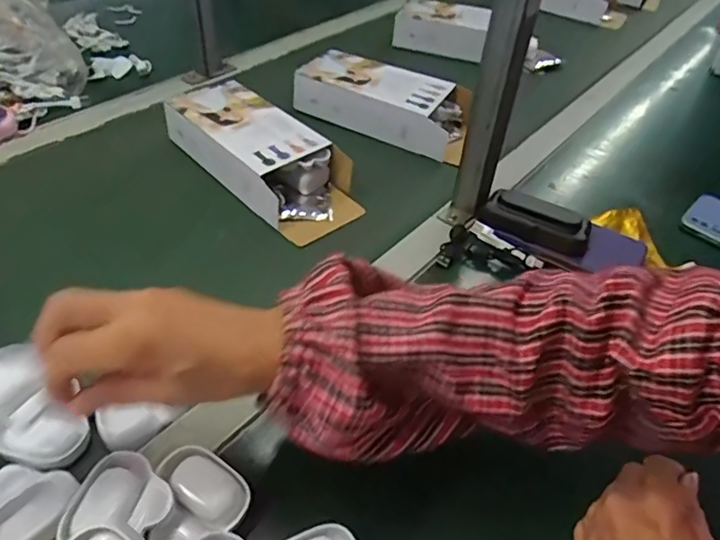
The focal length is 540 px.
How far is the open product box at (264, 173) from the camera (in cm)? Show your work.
Edges: (189, 92), (346, 224)
Physical size ≈ 23.9 cm
Apparent size = √((346 - 189)² + (224 - 92)²) = 205 px
Depth = focal length · physical size / apparent size = 540 · 23.9 / 205 = 63.0 cm
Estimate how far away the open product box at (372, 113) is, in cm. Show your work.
Edges: (295, 71), (466, 129)
Physical size ≈ 25.3 cm
Apparent size = √((466 - 295)² + (129 - 71)²) = 181 px
Depth = focal length · physical size / apparent size = 540 · 25.3 / 181 = 75.5 cm
